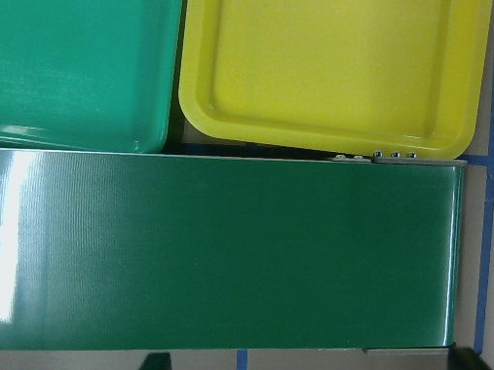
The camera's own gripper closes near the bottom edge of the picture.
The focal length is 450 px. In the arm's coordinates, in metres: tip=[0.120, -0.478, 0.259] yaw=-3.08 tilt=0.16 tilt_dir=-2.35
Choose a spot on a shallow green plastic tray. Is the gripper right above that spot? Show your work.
Shallow green plastic tray: at (68, 45)
Where the gripper would land: (260, 270)
Offset right in the image ~ -0.157 m
Offset up in the image ~ 0.190 m
Image right, in the arm's axes = (cos(yaw), sin(yaw)) = (cos(-3.08), sin(-3.08)) = (-0.998, -0.062)
Image up, in the arm's axes = (-sin(yaw), cos(yaw)) = (0.062, -0.998)
Move = offset right * image right + offset up * image up = -0.157 * (-0.998, -0.062) + 0.190 * (0.062, -0.998) = (0.168, -0.180) m
Goal = tip + move = (0.120, -0.478) + (0.168, -0.180) = (0.288, -0.658) m
Length of the move = sqrt(0.168**2 + (-0.180)**2) = 0.246 m
Lined up (within 0.02 m)? 0.246 >= 0.02, so no
